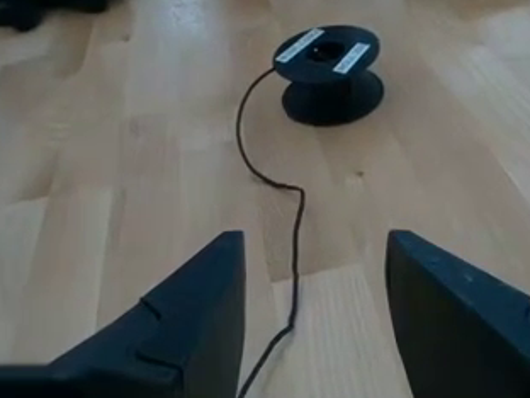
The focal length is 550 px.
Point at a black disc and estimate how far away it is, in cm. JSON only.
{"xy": [311, 106], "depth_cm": 35.7}
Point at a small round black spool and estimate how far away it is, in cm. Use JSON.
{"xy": [325, 56], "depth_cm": 35.1}
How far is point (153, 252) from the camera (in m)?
0.287
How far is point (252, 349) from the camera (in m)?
0.233
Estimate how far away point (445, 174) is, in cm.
29.0
